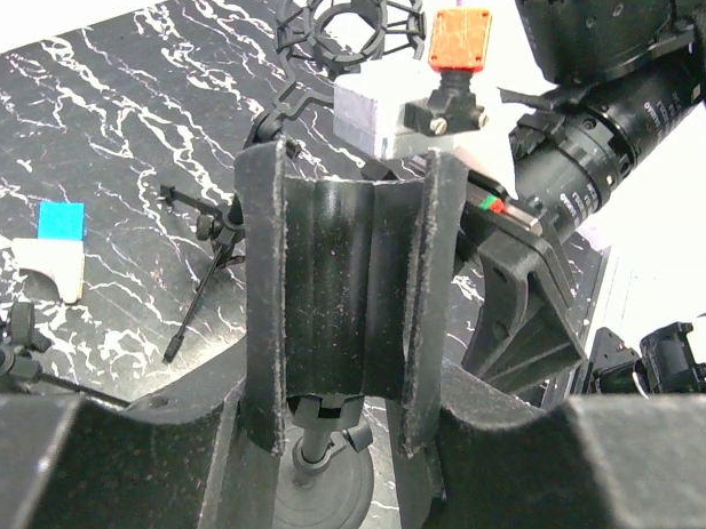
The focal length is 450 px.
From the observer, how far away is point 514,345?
218 millimetres

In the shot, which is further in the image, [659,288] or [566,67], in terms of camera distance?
[659,288]

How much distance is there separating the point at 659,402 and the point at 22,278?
44.5 cm

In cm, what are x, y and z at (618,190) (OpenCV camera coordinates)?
(40.5, -11.3, 68.8)

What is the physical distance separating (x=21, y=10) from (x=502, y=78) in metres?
0.607

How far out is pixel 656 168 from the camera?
0.645 m

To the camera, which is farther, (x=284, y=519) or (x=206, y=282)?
(x=206, y=282)

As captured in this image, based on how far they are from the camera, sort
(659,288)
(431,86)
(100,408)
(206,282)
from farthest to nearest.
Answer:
(659,288)
(206,282)
(431,86)
(100,408)

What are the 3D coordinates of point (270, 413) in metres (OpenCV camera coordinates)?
(-0.014, 0.025, 0.074)

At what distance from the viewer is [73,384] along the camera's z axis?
1.095ft

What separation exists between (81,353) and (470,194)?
1.087 feet

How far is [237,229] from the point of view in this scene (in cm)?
36.8

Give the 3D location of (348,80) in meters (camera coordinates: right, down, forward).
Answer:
(-0.002, -0.071, 0.173)

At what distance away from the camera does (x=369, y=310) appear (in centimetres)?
8.6

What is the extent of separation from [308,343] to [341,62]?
23.5 cm

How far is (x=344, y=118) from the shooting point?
179 mm

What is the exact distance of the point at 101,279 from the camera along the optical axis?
0.389 meters

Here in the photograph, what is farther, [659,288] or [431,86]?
[659,288]

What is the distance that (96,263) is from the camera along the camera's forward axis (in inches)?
15.52

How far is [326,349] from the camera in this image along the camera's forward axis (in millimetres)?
86

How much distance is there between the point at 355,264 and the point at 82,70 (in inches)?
21.80

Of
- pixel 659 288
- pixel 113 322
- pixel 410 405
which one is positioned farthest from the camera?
pixel 659 288

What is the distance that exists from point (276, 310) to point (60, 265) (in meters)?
0.356
